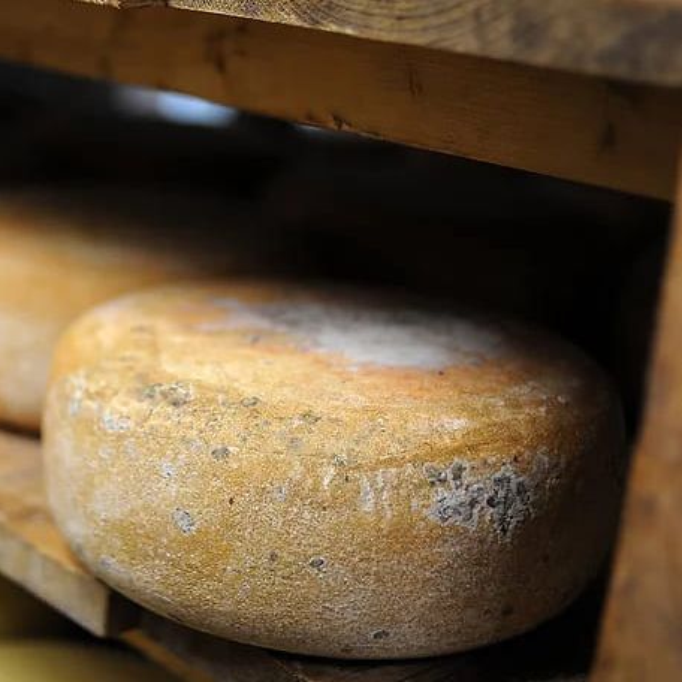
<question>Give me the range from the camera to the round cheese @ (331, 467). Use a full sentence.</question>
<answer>The distance between the lens and the round cheese @ (331, 467) is 87.9 centimeters.</answer>
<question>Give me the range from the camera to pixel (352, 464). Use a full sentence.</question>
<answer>The distance between the lens and pixel (352, 464) is 87.9 centimeters.</answer>
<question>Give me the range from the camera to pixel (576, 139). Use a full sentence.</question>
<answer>The distance between the lens and pixel (576, 139) is 83.5 centimeters.</answer>
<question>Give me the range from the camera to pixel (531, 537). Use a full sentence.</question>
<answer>The distance between the lens and pixel (531, 537) is 89.8 centimeters.</answer>
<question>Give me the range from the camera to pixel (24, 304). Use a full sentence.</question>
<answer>The distance between the lens and pixel (24, 304) is 110.2 centimeters.</answer>
